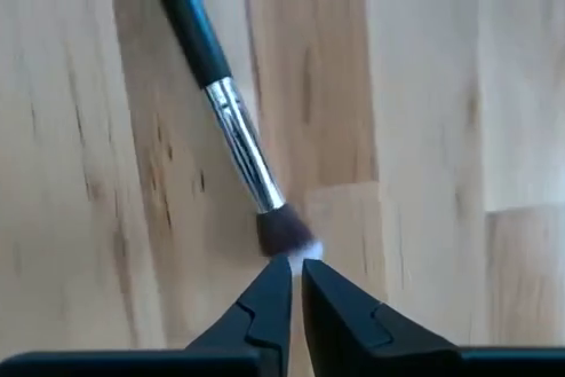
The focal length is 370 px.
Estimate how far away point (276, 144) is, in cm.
13.2
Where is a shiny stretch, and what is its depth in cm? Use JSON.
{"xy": [233, 119], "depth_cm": 12.7}
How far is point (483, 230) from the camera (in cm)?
14.7
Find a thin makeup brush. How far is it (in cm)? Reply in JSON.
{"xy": [287, 240], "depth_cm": 13.4}
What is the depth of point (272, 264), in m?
0.099
